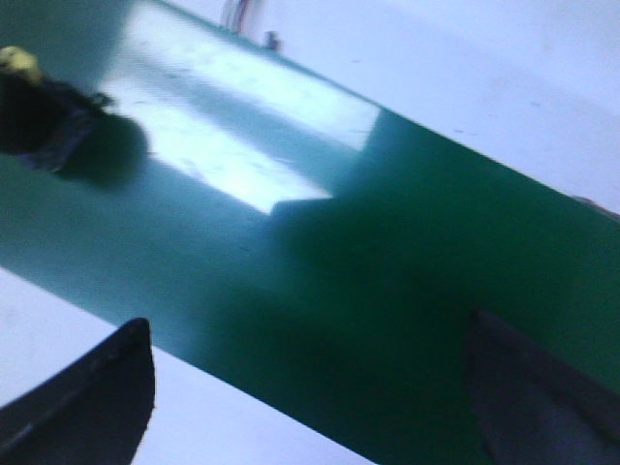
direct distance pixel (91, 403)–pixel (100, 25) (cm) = 18.5
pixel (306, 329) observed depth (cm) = 21.7
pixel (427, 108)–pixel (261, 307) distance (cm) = 15.3
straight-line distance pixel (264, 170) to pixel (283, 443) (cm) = 17.2
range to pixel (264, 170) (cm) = 21.5
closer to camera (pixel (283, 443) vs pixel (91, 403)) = pixel (91, 403)
